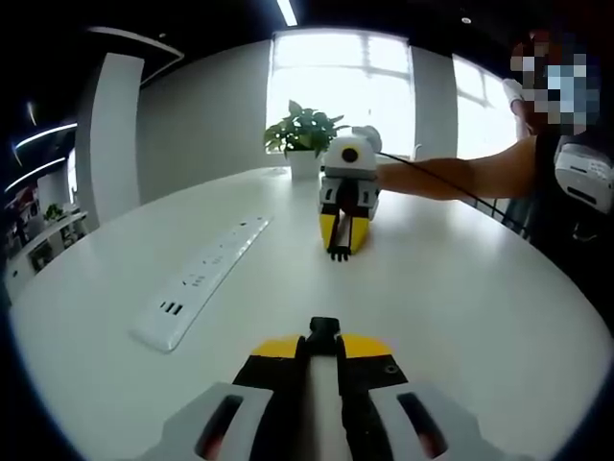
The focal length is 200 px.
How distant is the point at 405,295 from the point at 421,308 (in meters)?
0.02

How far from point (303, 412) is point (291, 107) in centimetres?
101.0

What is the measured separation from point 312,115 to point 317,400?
0.94m

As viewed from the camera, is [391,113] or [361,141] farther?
[391,113]

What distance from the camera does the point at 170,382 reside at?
79 millimetres

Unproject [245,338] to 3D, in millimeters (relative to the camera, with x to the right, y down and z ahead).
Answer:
(-50, 66, 125)

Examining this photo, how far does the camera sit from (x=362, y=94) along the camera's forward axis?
1.87 m

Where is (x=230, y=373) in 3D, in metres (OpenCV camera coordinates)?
(-0.053, 0.079, 0.098)

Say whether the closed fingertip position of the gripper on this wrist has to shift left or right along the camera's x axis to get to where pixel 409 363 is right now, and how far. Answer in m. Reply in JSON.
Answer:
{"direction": "right", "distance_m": 0.062}

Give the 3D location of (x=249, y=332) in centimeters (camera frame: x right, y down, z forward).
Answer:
(-4.8, 6.4, 13.0)

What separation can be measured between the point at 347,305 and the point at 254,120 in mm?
2419

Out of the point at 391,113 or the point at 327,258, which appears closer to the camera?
the point at 327,258

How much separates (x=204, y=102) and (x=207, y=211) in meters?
2.45

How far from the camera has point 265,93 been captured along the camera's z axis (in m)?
1.82

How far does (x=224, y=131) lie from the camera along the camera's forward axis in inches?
77.67

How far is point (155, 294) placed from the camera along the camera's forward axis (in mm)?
153

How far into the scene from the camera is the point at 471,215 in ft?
1.45

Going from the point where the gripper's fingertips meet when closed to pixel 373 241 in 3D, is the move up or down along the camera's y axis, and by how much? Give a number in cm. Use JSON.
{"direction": "up", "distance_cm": 5.3}

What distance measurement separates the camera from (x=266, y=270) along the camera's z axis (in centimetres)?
20.7

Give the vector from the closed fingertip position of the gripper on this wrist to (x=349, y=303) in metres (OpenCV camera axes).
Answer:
(0.030, -0.001, 0.038)

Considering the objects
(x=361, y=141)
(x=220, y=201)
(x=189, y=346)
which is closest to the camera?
(x=189, y=346)

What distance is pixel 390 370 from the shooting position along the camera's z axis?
70mm

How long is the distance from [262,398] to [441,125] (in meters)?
2.77

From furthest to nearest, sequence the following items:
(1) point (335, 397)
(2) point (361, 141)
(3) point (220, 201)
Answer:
(3) point (220, 201)
(2) point (361, 141)
(1) point (335, 397)

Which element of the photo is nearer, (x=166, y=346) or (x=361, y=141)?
(x=166, y=346)

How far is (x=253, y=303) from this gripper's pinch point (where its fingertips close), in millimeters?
61

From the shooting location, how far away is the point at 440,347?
0.367ft
